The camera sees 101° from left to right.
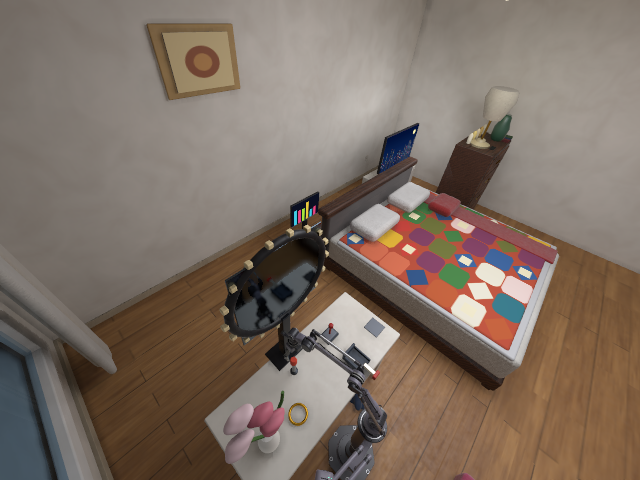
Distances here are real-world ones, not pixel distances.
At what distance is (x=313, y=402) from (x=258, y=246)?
8.080ft

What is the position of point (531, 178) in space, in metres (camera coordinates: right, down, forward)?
(3.364, -0.978, 4.188)

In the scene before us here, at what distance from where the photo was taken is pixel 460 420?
232.8cm

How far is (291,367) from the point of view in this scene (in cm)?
176.9

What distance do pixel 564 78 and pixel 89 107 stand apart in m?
5.23

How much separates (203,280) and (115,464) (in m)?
1.75

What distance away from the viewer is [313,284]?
1.58 m

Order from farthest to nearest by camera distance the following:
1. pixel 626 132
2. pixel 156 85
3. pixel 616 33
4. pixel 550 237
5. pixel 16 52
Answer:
pixel 550 237 > pixel 626 132 > pixel 616 33 > pixel 156 85 > pixel 16 52

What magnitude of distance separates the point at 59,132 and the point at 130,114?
46.9 centimetres

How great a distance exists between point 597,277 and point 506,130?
2.45 metres

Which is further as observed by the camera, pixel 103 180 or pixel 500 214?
pixel 500 214

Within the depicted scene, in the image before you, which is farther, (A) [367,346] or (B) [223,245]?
(B) [223,245]

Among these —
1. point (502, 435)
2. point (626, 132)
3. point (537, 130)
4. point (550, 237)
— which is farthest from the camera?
point (550, 237)

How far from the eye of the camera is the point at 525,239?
3.26m

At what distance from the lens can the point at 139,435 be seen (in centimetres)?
211.1

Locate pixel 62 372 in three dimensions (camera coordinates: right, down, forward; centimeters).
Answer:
(-225.5, 116.0, 230.6)

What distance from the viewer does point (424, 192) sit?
366.6 cm

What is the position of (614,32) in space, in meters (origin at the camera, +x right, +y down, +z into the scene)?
(3.377, -2.380, 3.020)

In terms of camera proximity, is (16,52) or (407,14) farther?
(407,14)

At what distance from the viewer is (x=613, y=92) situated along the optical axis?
3.23 m

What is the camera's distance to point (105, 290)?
2.65 m

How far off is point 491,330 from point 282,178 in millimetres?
2971

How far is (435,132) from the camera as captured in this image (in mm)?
4863
